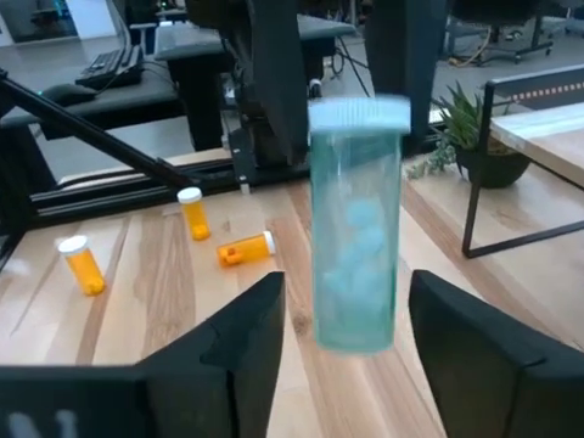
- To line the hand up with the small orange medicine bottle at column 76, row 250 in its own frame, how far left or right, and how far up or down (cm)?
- Move the gripper 24.6 cm to the left and 10.8 cm down.
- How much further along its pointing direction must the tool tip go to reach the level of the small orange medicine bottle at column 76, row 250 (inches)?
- Around 10.2 in forward.
